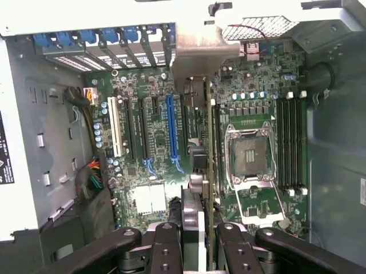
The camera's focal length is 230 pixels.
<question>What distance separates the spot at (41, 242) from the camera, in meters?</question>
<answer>About 0.199 m.</answer>
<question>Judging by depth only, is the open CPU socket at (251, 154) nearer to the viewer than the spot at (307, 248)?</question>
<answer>No.</answer>
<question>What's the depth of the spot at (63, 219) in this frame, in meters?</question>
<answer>Close to 0.223 m.</answer>
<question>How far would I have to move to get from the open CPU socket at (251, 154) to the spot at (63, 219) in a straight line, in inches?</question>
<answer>The distance is about 10.3 in.</answer>
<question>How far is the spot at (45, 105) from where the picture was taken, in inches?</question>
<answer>Estimated at 9.0 in.</answer>
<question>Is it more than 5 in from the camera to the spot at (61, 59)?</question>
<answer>Yes.</answer>
